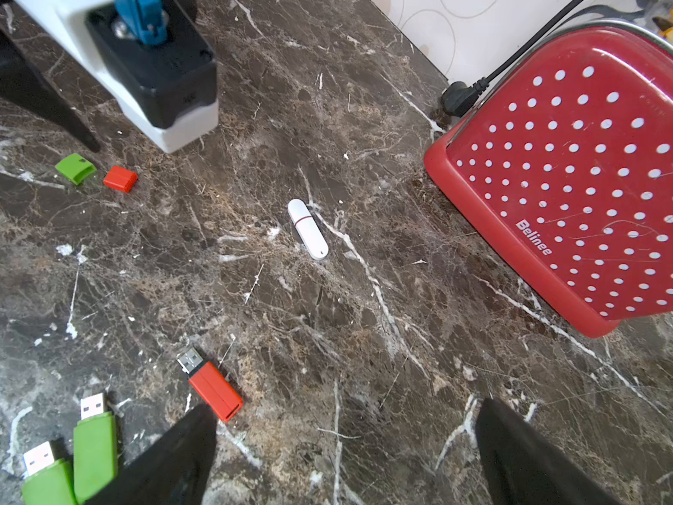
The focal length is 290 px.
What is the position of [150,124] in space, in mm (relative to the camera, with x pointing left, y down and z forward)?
(73, -47, 118)

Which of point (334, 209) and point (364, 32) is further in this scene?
point (364, 32)

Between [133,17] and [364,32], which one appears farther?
[364,32]

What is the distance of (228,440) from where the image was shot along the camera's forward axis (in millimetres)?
205

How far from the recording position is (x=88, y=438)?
181 mm

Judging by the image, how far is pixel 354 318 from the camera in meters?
0.26

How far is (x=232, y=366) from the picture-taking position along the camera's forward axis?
8.73 inches

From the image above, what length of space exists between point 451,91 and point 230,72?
0.28 metres

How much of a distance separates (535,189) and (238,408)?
304mm

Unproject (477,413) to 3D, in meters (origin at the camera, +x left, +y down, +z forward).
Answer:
(-0.130, 0.138, 0.260)

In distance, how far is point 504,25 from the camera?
0.39 meters

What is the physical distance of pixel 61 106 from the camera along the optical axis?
0.16 meters

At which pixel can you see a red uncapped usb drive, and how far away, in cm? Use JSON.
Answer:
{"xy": [213, 388], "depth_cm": 20.6}

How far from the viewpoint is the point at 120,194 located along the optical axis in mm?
243

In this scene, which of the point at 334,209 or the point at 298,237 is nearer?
the point at 298,237

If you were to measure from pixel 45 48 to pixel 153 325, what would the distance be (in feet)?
0.85

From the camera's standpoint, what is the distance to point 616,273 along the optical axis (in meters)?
0.25

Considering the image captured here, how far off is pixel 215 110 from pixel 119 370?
17.7 cm
